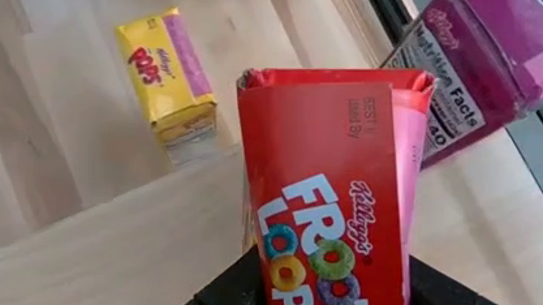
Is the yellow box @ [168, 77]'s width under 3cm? No.
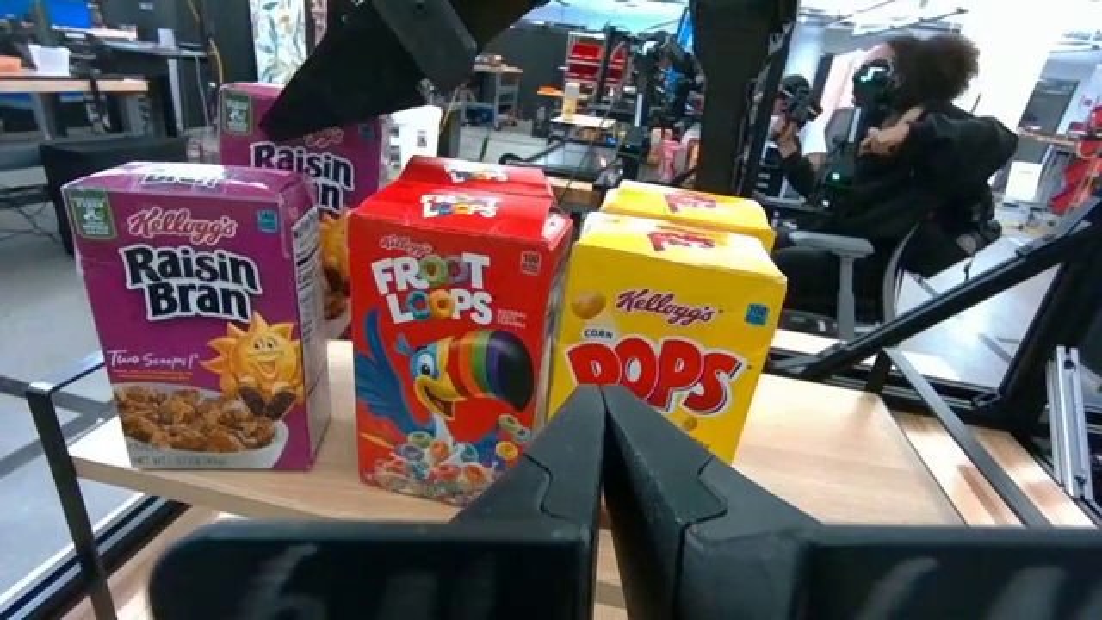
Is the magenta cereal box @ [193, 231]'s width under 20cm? Yes.
